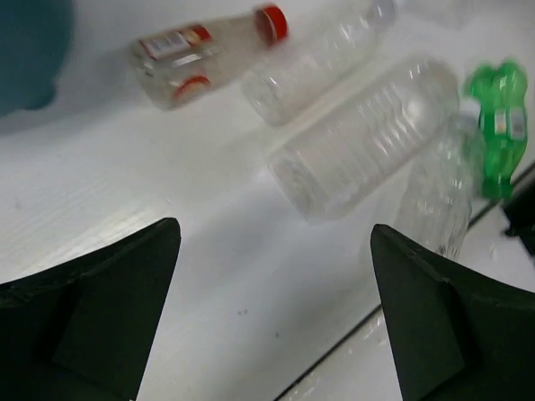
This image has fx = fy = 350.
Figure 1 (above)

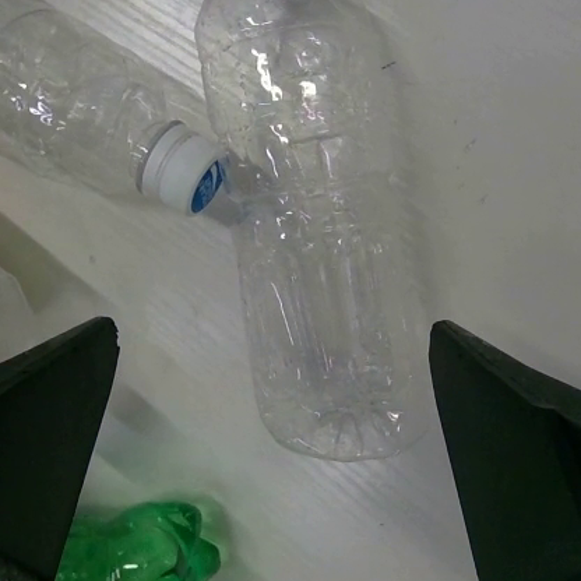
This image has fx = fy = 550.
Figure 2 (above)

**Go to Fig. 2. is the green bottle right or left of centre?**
left

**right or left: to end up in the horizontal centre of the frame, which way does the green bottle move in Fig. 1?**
left

